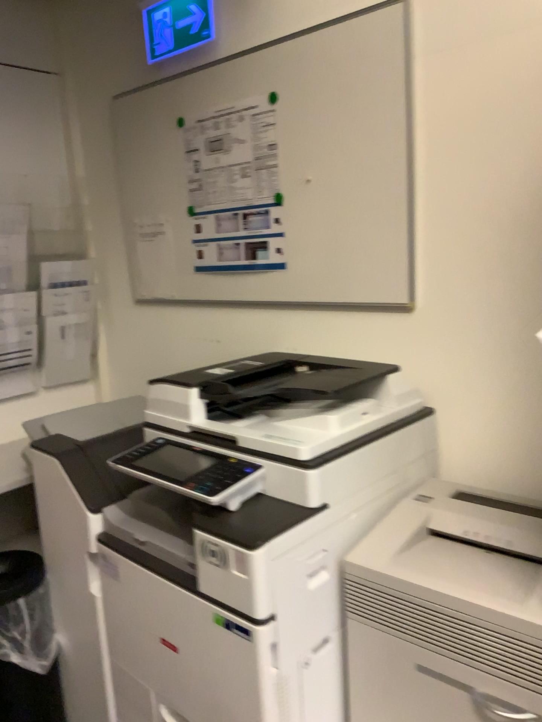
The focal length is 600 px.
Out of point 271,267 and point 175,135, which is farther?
point 175,135

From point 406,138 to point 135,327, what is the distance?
51.4 inches

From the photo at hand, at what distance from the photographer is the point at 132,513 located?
4.88ft

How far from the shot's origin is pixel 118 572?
1456 mm

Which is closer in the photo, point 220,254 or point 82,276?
point 220,254

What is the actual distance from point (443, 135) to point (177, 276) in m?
1.04

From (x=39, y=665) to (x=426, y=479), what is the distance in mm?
1199

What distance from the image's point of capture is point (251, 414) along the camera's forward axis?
1491 millimetres

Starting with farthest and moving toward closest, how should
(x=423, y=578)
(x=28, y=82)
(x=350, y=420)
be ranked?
(x=28, y=82) > (x=350, y=420) > (x=423, y=578)

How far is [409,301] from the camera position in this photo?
5.18ft

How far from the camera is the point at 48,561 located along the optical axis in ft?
5.82

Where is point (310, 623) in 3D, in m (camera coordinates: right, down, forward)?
(0.08, 0.56, 1.26)

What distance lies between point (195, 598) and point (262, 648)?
7.1 inches

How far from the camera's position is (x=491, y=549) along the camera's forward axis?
49.3 inches

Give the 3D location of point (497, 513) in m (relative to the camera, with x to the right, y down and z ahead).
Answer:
(0.50, 0.35, 1.32)

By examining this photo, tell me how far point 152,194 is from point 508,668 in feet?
5.82

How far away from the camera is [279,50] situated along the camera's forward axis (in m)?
1.70

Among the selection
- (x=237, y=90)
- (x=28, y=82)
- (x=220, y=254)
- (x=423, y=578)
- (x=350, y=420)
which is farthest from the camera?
(x=28, y=82)

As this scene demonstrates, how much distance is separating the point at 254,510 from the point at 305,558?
14 centimetres

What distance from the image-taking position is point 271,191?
1799 mm

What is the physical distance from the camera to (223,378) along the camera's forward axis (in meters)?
1.57

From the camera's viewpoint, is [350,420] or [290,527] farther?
[350,420]

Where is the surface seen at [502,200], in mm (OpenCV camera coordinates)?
(532, -350, 1380)
